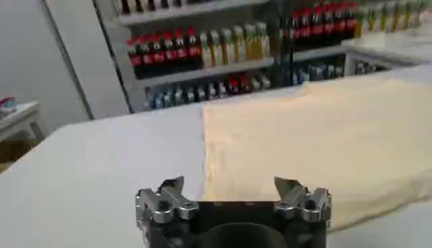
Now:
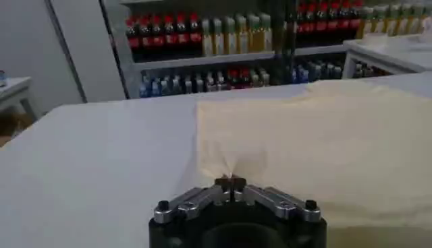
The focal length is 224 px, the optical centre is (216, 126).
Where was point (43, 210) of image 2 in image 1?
[44, 225]
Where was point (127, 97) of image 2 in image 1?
[131, 112]
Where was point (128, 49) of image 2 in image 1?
[130, 67]
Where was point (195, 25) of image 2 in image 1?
[193, 39]
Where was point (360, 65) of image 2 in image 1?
[362, 65]
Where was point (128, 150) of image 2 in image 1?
[128, 162]
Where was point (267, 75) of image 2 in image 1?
[268, 82]
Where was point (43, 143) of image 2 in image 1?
[47, 161]
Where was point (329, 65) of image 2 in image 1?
[329, 67]
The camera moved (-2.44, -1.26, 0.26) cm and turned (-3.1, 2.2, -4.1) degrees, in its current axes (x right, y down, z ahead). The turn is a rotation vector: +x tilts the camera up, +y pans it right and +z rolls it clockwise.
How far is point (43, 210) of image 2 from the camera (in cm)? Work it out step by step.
In image 1: (44, 225)
Lens distortion: small
Corrected for the turn = (44, 225) rotated by (3.1, -2.2, 4.1) degrees = (27, 201)
Parallax in x = 27 - 43 = -16 px
Pixels from centre = 27 - 216 = -189 px
Depth = (focal length · move right - pixels from centre · move ahead) / parallax = (224 · (-2.44) - (-189) · 0.26) / (-16) = (-546.56 - (-49.14)) / (-16) = -497.42 / (-16) = 31.1 cm
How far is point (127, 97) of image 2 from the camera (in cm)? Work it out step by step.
In image 1: (131, 112)
Lens distortion: small
Corrected for the turn = (131, 112) rotated by (3.1, -2.2, 4.1) degrees = (122, 93)
Parallax in x = 122 - 127 = -5 px, too small to triangulate
Depth by eye ≈ 131.0 cm
